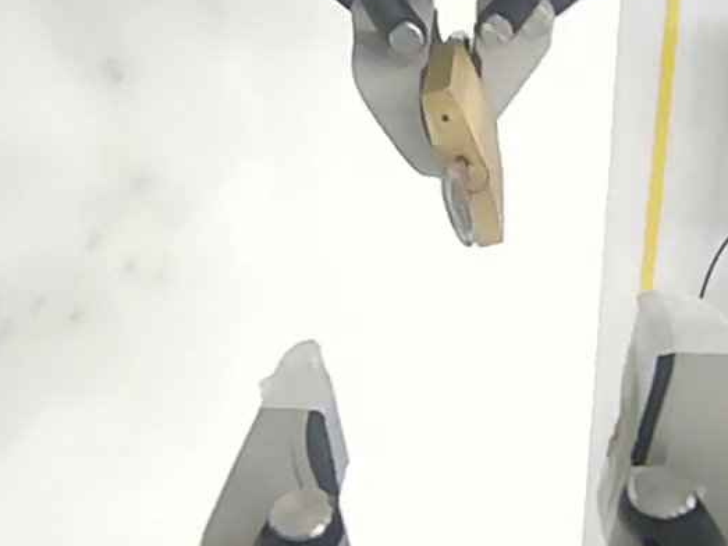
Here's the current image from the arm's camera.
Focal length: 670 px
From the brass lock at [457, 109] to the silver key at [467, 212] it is 3 cm.
